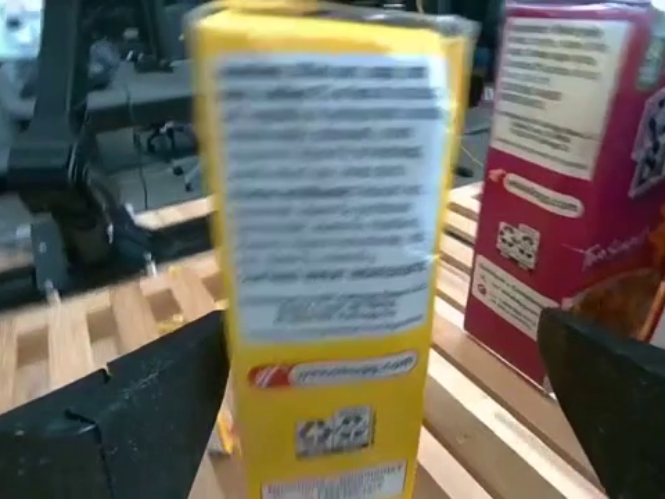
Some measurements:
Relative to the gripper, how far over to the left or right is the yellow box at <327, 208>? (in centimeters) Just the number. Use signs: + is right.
-1.4
